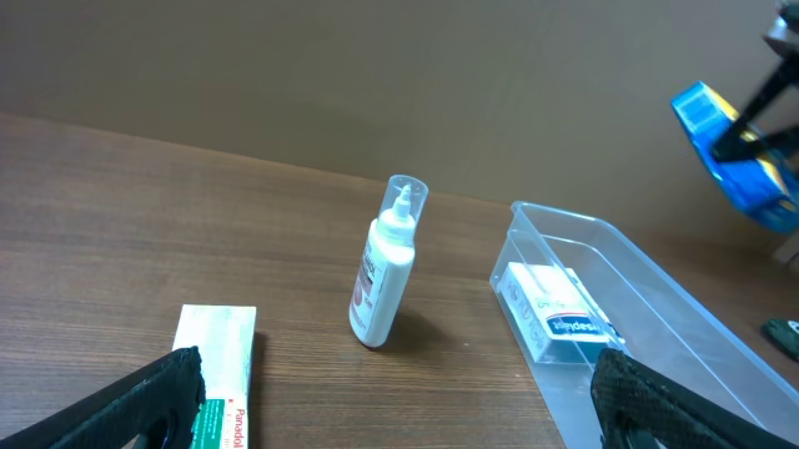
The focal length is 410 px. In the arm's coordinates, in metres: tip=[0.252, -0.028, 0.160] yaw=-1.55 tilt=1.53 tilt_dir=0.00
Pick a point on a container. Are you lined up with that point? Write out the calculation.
Container: pixel (678, 341)
Spot straight below the gripper: below the image
Gap right in the image ≈ 0.287 m
Gap up in the image ≈ 0.193 m
Image right, in the arm's axes = (cos(yaw), sin(yaw)) = (cos(-1.55), sin(-1.55)) = (0.021, -1.000)
Image up, in the arm's axes = (-sin(yaw), cos(yaw)) = (1.000, 0.021)
Move = gap right * image right + gap up * image up = 0.287 * (0.021, -1.000) + 0.193 * (1.000, 0.021) = (0.199, -0.283) m
Target = tip + move = (0.252, -0.028) + (0.199, -0.283) = (0.451, -0.311) m
Length of the move = sqrt(0.199^2 + (-0.283)^2) = 0.346 m
Lined up (within 0.02 m)? 0.346 >= 0.02, so no
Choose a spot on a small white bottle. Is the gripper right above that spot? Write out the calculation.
Small white bottle: pixel (390, 253)
Spot straight below the gripper: below the image
Gap right in the image ≈ 0.016 m
Gap up in the image ≈ 0.175 m
Image right, in the arm's axes = (cos(yaw), sin(yaw)) = (cos(-1.55), sin(-1.55)) = (0.021, -1.000)
Image up, in the arm's axes = (-sin(yaw), cos(yaw)) = (1.000, 0.021)
Move = gap right * image right + gap up * image up = 0.016 * (0.021, -1.000) + 0.175 * (1.000, 0.021) = (0.175, -0.012) m
Target = tip + move = (0.252, -0.028) + (0.175, -0.012) = (0.427, -0.040) m
Length of the move = sqrt(0.175^2 + (-0.012)^2) = 0.175 m
Lined up (within 0.02 m)? 0.175 >= 0.02, so no
